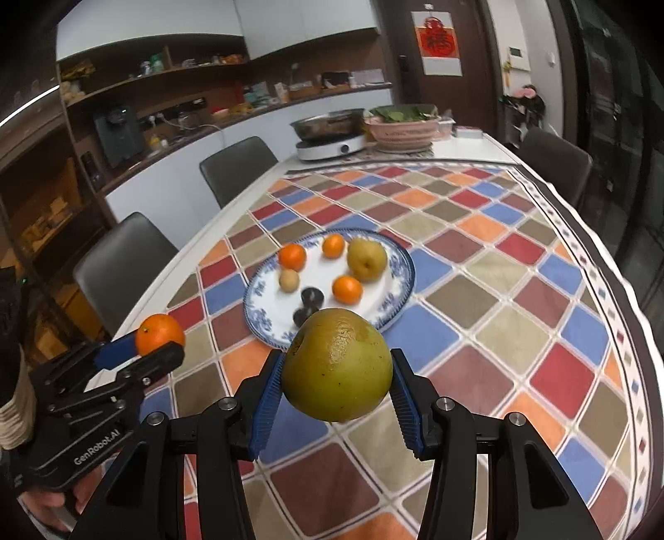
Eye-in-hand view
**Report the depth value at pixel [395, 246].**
0.333 meters.

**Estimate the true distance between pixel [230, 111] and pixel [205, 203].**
1.003 meters.

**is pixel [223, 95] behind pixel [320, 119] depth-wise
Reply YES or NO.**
YES.

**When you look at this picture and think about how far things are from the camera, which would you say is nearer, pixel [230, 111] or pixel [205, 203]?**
Pixel [205, 203].

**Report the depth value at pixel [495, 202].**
0.399 meters.

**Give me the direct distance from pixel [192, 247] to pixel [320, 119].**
0.531 meters.

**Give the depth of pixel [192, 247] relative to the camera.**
0.515 meters.

